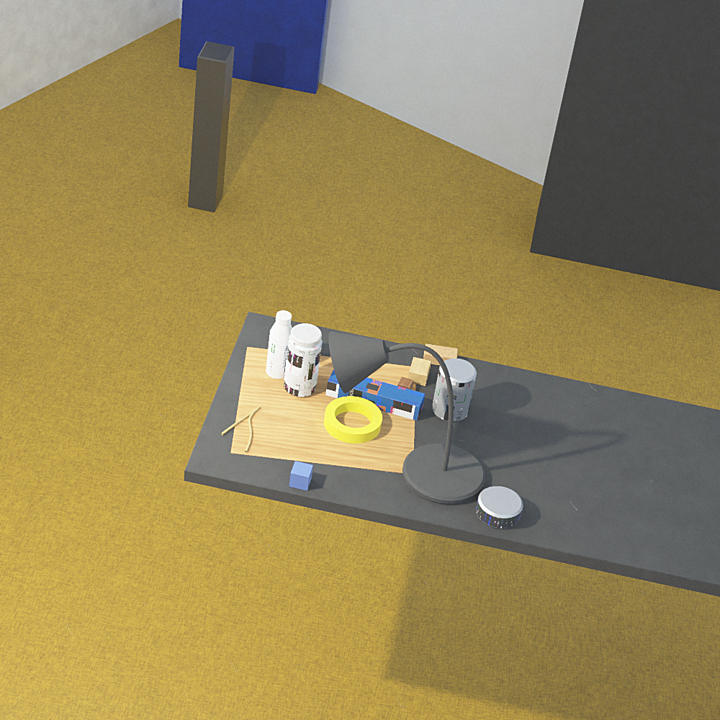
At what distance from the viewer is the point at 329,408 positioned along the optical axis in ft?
10.913

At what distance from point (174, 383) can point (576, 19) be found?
177.6cm

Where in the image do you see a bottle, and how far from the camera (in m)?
(279, 345), 3.362 m

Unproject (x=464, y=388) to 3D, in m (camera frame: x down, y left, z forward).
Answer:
(0.056, -0.206, 3.319)

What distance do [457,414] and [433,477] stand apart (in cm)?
19.1

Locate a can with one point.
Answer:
(499, 507)

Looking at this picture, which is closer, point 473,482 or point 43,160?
point 473,482

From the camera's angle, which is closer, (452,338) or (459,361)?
(459,361)

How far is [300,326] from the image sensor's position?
332.3cm

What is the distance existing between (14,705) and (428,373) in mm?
1224

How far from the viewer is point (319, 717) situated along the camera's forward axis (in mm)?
3868

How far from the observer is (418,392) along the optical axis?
3375mm

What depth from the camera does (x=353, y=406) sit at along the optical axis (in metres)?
3.356

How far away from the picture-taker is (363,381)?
3.382m

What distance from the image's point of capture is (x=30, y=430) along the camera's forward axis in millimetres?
4497

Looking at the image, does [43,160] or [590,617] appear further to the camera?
[43,160]

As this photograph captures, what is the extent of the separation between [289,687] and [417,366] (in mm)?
927

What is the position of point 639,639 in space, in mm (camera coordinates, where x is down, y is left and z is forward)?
(690, -688, 4171)

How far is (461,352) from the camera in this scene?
4976mm
